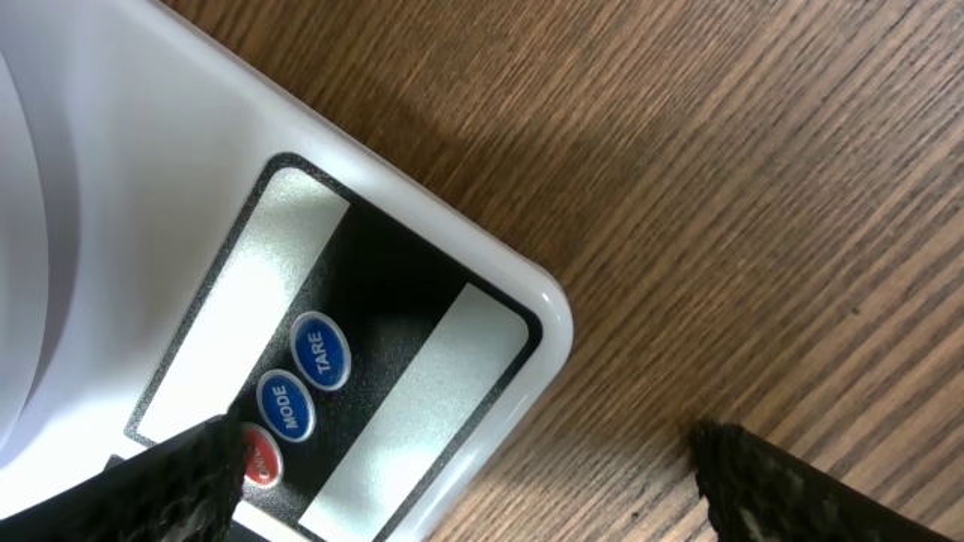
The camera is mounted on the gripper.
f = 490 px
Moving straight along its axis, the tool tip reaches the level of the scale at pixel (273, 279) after 0.7 cm.
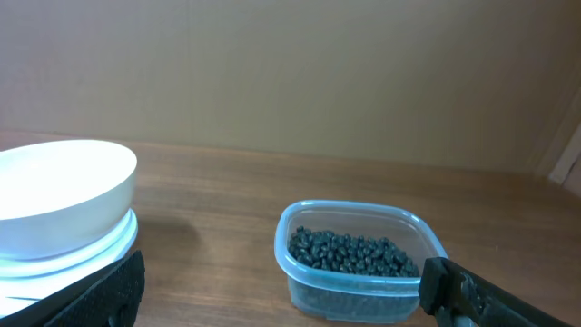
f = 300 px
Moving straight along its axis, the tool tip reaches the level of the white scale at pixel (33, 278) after 13.0 cm.
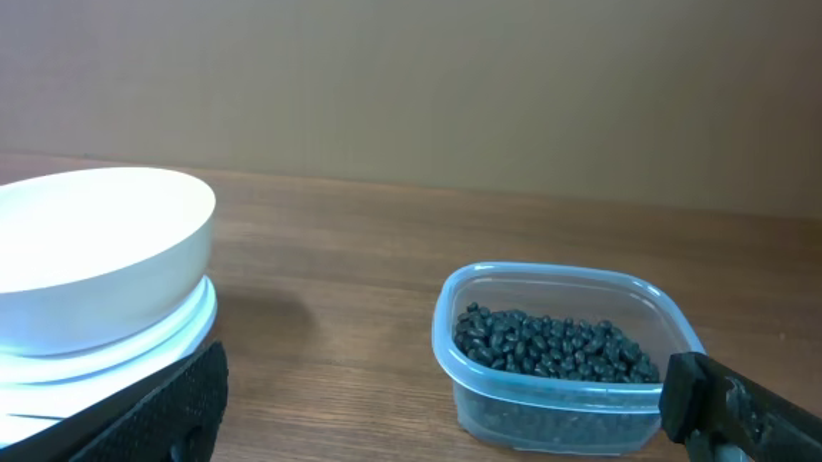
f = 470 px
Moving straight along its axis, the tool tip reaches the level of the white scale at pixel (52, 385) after 13.0 cm.
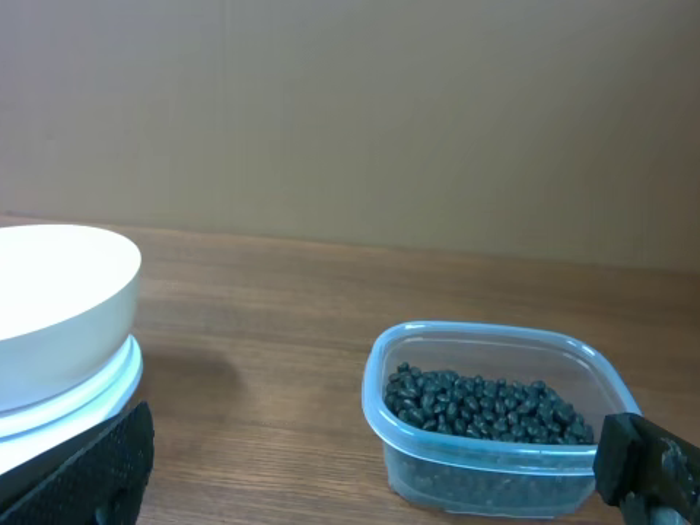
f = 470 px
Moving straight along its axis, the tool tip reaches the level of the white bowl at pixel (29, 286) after 25.0 cm.
